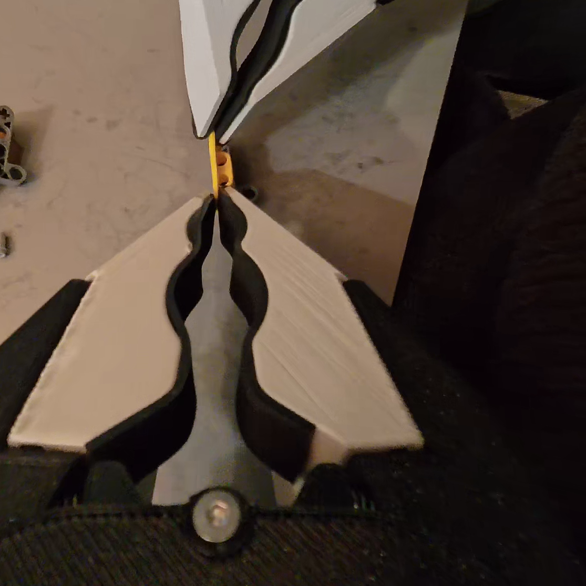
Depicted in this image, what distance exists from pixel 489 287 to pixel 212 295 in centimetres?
9.5

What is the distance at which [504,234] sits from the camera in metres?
0.161

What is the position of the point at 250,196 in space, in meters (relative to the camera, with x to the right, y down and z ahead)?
(-0.018, -0.040, 0.168)

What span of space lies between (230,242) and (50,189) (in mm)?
98

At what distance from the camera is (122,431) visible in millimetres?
64

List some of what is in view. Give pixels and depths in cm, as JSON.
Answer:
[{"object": "table", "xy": [74, 70], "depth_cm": 17.5}]

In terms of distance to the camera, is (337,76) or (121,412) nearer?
(121,412)

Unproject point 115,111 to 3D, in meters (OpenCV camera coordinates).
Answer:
(-0.080, -0.082, 0.172)

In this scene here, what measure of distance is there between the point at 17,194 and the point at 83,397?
139mm

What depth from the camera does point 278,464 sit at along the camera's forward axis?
0.258 ft

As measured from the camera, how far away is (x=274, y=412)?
0.072m

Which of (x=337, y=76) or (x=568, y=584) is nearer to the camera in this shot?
(x=568, y=584)

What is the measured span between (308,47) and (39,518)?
4.99 inches

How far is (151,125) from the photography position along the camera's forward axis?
17.2 centimetres

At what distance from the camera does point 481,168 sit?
17.8 cm

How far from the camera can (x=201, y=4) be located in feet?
0.338

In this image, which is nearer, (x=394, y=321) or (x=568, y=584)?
(x=568, y=584)

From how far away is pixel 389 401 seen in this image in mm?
77
